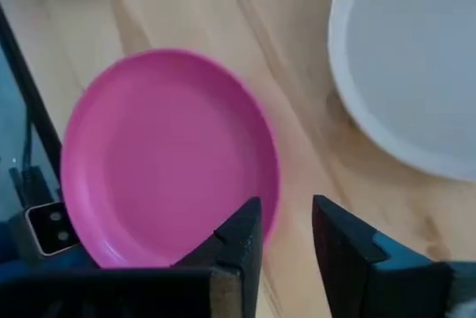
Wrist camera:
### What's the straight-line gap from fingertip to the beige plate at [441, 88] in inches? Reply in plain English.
It's 5.9 inches.

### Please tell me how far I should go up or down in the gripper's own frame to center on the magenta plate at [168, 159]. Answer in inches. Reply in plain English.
It's 1.3 inches down.

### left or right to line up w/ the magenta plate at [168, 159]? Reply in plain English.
I'd say left.

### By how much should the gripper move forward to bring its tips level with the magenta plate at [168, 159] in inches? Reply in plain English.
Approximately 5.5 inches.

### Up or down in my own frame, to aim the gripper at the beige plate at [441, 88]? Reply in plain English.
Move the gripper up.

